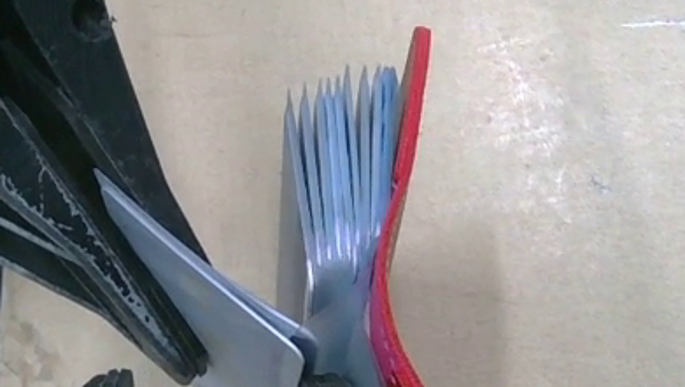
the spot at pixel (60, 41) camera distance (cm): 14.8
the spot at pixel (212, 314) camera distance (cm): 15.2
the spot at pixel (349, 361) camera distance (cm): 13.4
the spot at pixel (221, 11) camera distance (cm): 32.1
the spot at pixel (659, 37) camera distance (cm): 26.1
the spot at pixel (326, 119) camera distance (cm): 16.1
